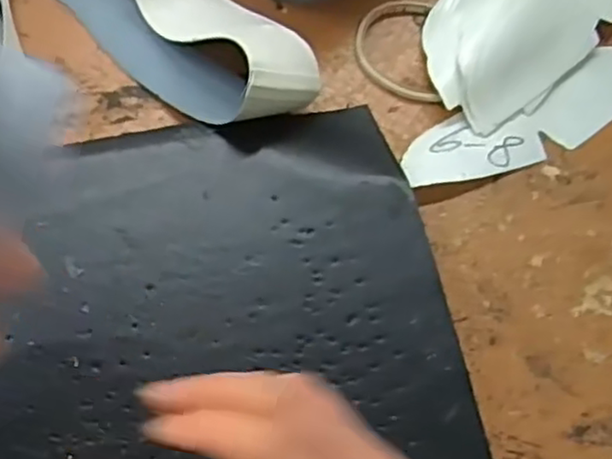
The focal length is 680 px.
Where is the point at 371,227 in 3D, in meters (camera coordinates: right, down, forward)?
(0.036, 0.001, 0.410)

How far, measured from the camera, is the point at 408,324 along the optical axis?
389mm

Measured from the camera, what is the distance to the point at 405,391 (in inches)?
14.67

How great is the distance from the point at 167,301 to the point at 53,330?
0.067m

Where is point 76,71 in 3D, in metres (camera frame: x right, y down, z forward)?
(-0.160, -0.108, 0.460)

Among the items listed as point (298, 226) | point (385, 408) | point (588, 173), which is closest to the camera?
point (385, 408)

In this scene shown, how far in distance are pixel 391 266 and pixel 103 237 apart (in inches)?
6.70

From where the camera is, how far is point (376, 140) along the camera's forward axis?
17.96 inches

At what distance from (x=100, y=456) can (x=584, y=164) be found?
1.150 ft

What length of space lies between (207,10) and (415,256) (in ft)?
0.715

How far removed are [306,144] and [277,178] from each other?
33 millimetres

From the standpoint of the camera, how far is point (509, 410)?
393mm

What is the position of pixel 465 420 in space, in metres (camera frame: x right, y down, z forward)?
(0.084, 0.104, 0.370)

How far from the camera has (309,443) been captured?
8.38 inches

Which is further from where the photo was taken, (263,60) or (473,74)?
(473,74)

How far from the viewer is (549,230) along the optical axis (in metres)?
0.445

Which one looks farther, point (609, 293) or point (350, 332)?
point (609, 293)

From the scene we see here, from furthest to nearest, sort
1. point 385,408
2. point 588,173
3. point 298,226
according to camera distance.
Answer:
point 588,173
point 298,226
point 385,408

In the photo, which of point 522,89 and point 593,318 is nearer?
point 593,318

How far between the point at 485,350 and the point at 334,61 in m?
0.219

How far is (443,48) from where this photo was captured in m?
0.480

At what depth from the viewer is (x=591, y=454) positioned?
0.388 meters

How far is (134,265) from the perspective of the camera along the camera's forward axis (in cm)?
38.8
